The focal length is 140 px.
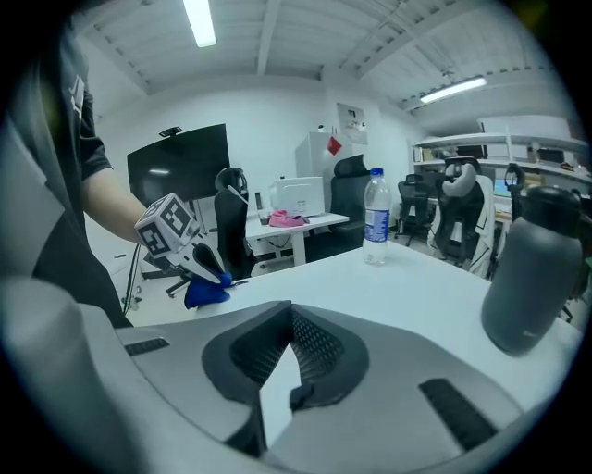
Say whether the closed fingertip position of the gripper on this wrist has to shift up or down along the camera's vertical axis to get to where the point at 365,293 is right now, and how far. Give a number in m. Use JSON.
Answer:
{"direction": "down", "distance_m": 0.067}

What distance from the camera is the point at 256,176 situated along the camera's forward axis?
1624 mm

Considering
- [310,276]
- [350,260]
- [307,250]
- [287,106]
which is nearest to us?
[310,276]

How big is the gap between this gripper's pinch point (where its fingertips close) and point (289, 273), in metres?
0.241

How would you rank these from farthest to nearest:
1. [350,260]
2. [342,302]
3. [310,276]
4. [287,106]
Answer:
[287,106], [350,260], [310,276], [342,302]

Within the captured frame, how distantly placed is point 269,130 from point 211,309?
1931 mm

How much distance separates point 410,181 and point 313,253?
198.1 cm

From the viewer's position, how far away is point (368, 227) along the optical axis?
0.313 meters

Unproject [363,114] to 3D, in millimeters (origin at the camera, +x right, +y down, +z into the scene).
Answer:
(1063, -1784, 1604)

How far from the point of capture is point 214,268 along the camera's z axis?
0.942ft

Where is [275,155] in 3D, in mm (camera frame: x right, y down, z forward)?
(-236, -969, 1619)

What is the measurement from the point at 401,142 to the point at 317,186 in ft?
9.318

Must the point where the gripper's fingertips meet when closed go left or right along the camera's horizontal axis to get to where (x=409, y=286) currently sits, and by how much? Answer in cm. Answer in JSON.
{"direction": "right", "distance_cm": 24.5}

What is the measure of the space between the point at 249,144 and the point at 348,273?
1794 mm

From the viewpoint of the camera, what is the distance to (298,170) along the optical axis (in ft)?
5.547

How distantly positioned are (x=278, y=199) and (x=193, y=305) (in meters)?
0.691

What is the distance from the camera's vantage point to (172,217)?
180 millimetres

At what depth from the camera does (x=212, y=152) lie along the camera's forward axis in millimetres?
1144

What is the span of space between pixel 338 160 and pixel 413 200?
146.5 cm

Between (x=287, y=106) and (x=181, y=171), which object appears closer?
(x=181, y=171)

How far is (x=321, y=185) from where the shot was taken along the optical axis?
855 mm

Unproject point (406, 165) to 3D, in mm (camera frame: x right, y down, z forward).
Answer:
(2348, -1389, 2270)

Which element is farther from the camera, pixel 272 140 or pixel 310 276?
pixel 272 140

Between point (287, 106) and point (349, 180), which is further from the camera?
point (287, 106)

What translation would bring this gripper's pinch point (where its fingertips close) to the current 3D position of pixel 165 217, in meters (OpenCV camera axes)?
(-0.187, -0.075, 0.058)

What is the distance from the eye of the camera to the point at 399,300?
0.204 metres

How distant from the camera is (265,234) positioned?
2.202 ft
